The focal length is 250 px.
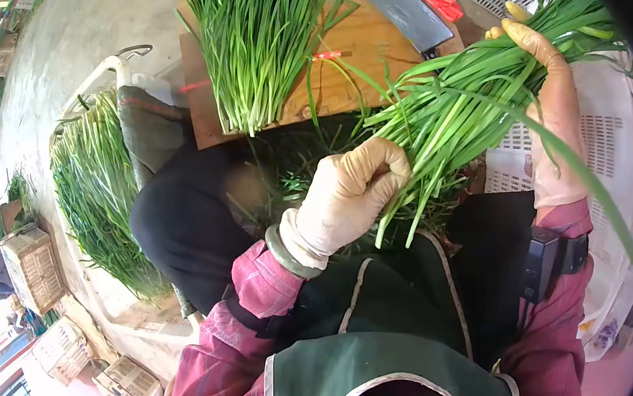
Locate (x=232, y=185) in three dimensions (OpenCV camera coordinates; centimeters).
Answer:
(-19.6, -3.1, 55.9)

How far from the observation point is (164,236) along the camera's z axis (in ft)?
0.87

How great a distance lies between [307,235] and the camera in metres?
0.22

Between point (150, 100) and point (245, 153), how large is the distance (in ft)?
0.85

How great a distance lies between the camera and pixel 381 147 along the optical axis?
0.662ft

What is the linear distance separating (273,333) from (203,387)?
0.330 ft

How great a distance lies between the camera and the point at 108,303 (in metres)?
0.56

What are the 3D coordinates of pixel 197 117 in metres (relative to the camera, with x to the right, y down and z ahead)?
(-0.252, -0.180, 0.475)

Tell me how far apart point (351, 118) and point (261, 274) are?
0.40m

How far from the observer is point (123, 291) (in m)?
0.61

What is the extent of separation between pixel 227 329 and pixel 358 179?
201 millimetres

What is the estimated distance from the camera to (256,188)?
585 millimetres

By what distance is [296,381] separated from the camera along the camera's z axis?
0.508 feet

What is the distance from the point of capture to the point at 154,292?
2.046 feet

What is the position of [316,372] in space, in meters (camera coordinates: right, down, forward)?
(0.003, 0.136, 0.160)

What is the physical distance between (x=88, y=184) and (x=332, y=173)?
0.59 meters

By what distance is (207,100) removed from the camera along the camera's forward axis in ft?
1.53
